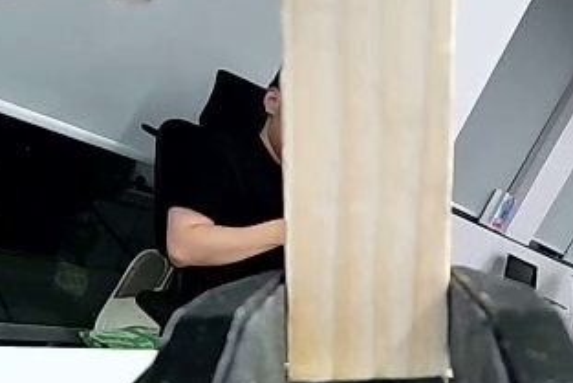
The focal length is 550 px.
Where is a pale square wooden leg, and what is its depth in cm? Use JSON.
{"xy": [357, 54], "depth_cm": 9.4}
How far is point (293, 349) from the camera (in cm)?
10.1
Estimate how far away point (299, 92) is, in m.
0.095
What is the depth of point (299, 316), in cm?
10.0
